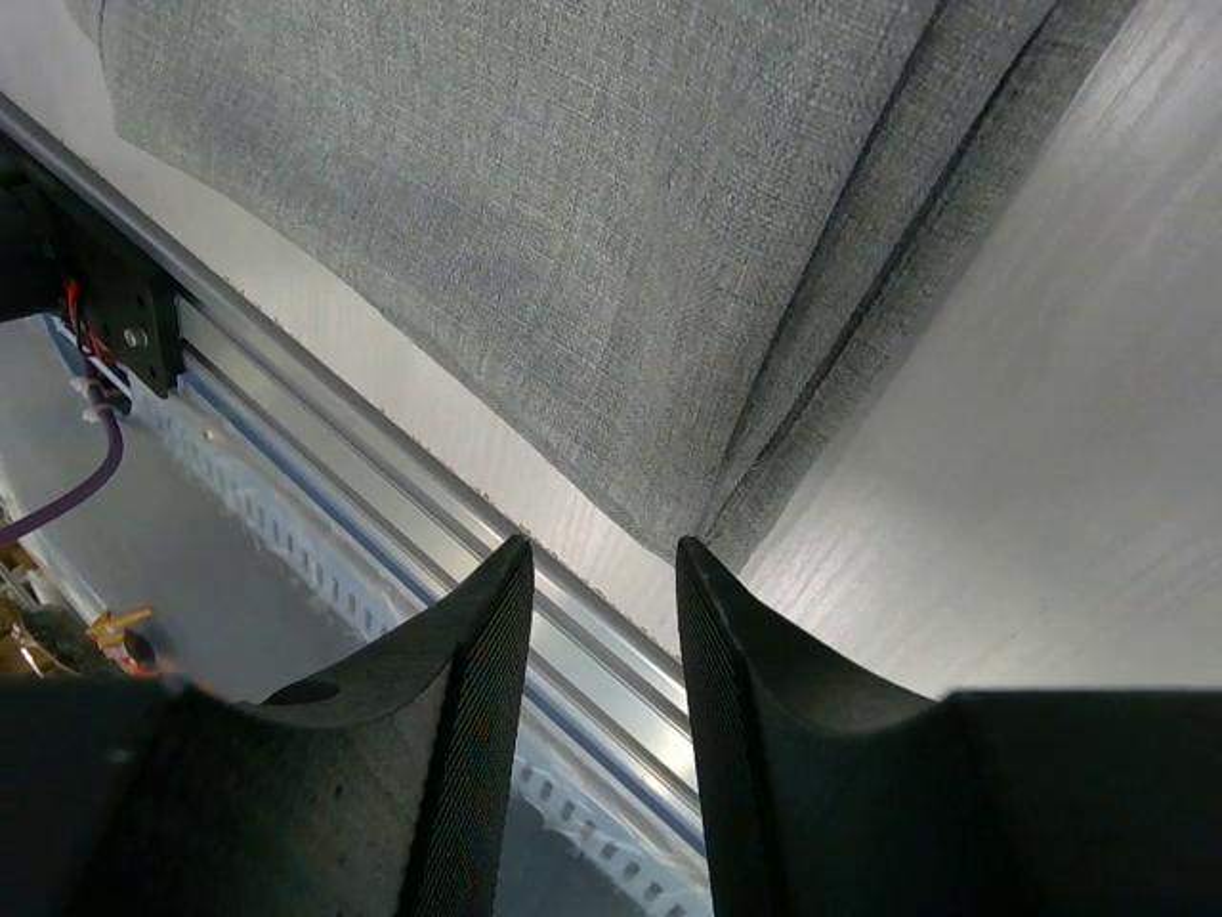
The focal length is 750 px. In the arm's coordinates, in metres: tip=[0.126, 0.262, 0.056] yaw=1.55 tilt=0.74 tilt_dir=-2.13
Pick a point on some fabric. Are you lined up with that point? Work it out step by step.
Fabric: pixel (631, 211)
Spot straight below the gripper: (706, 467)
Gap right in the picture ≈ -0.023 m
Gap up in the picture ≈ 0.056 m
Picture right, in the arm's axes = (cos(yaw), sin(yaw)) = (cos(1.55), sin(1.55)) = (0.021, 1.000)
Picture up, in the arm's axes = (-sin(yaw), cos(yaw)) = (-1.000, 0.021)
Move = gap right · picture right + gap up · picture up = -0.023 · (0.021, 1.000) + 0.056 · (-1.000, 0.021) = (-0.056, -0.022) m
Target = tip + move = (0.126, 0.262) + (-0.056, -0.022) = (0.070, 0.240) m
Distance to move = √((-0.056)² + (-0.022)²) = 0.060 m
Lined up (within 0.02 m)? 0.060 ≥ 0.02, so no
